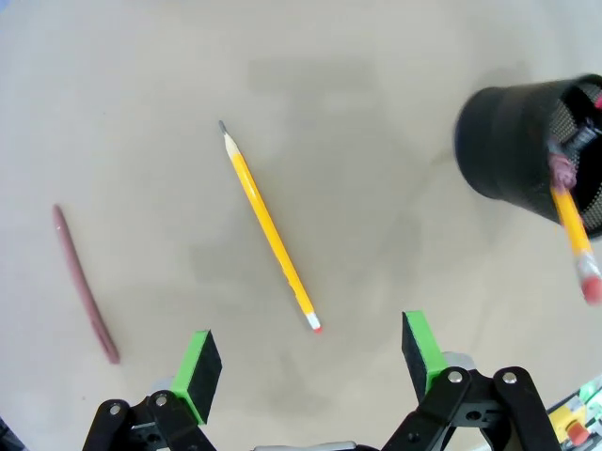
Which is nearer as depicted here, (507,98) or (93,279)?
(507,98)

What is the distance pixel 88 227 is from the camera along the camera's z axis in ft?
0.736

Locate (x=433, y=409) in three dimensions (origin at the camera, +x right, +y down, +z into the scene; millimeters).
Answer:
(37, 50, 83)

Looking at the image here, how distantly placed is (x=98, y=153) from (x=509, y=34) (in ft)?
1.029

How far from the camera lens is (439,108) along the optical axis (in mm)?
207

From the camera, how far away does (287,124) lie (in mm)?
209

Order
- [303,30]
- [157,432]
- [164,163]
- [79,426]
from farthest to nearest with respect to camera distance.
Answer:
[79,426]
[164,163]
[303,30]
[157,432]

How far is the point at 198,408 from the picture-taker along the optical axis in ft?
0.363

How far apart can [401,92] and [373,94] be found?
0.019m

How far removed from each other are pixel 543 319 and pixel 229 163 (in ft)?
0.994

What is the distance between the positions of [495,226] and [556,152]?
12.1 cm

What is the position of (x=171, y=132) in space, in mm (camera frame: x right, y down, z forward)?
(-87, -66, 208)

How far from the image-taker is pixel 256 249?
0.231 metres

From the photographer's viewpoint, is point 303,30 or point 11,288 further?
point 11,288

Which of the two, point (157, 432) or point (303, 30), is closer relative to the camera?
point (157, 432)

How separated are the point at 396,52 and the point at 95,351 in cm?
34.1

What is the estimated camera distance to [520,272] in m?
0.241

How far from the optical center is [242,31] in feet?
0.629

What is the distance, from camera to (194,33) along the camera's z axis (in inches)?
7.50

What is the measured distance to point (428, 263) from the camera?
237 mm

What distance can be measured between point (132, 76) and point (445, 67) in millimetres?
213

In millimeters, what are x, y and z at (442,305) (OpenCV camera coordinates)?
(108, 57, 247)

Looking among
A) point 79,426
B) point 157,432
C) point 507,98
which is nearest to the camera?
point 157,432
